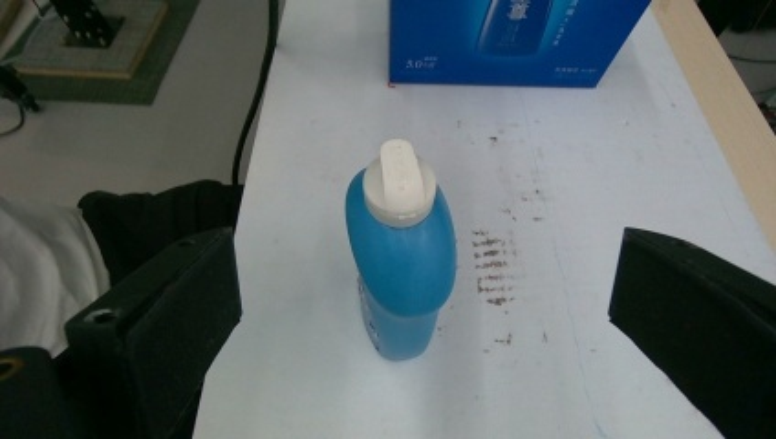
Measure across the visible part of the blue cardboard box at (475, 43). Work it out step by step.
Physical span ≈ 24.1 cm
Edges: (390, 43), (621, 43)
Span in the image = 621 − 390 = 231 px
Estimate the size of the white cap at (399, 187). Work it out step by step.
Physical span ≈ 3.3 cm
Edges: (374, 162), (427, 215)
Span in the image = √((427 − 374)² + (215 − 162)²) = 75 px
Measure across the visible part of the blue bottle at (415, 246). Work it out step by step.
Physical span ≈ 4.9 cm
Edges: (354, 257), (455, 239)
Span in the image = √((455 − 354)² + (257 − 239)²) = 103 px
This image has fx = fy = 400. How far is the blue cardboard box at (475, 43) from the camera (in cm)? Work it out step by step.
Depth = focal length × physical span ÷ span in the image = 400 × 24.1 ÷ 231 = 41.7 cm
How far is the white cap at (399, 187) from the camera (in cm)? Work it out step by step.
Depth = focal length × physical span ÷ span in the image = 400 × 3.3 ÷ 75 = 17.6 cm
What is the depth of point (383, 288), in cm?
18.7
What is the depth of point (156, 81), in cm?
134.9
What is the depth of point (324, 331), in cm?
33.0
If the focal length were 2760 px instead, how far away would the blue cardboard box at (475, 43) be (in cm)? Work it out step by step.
Depth = focal length × physical span ÷ span in the image = 2760 × 24.1 ÷ 231 = 287.9 cm
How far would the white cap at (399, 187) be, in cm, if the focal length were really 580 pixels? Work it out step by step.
Depth = focal length × physical span ÷ span in the image = 580 × 3.3 ÷ 75 = 25.5 cm
